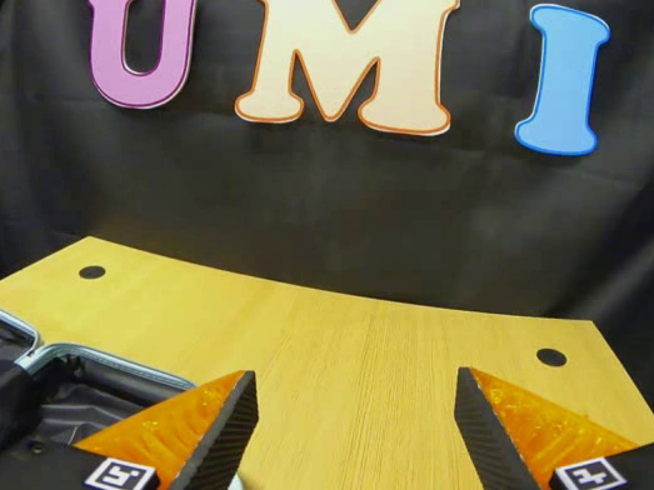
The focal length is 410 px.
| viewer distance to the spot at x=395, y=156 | 68.1 cm |
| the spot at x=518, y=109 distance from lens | 61.3 cm |
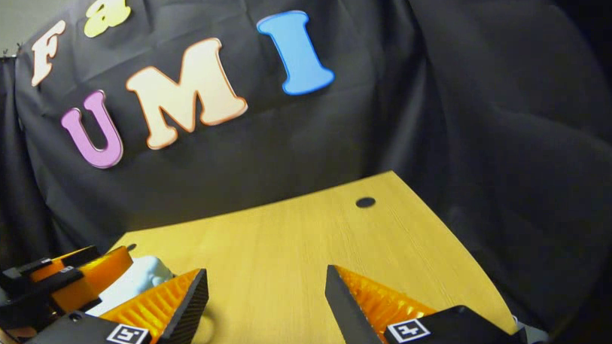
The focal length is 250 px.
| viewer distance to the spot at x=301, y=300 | 40.2 cm |
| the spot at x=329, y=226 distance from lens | 61.0 cm |
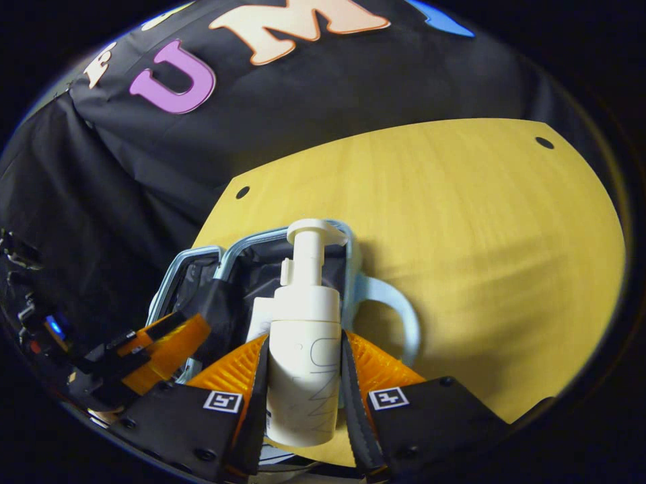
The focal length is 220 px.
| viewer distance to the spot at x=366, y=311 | 27.1 cm |
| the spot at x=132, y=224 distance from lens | 62.1 cm |
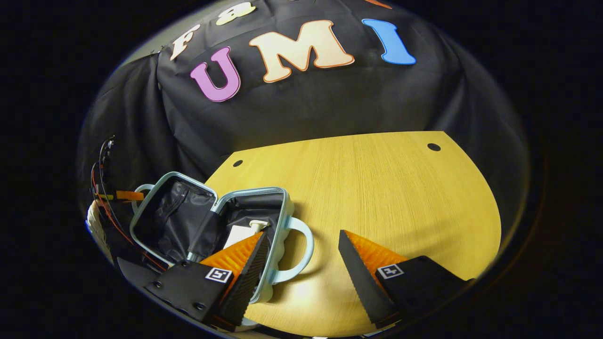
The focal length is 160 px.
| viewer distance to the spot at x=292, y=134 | 70.4 cm |
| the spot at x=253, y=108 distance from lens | 63.1 cm |
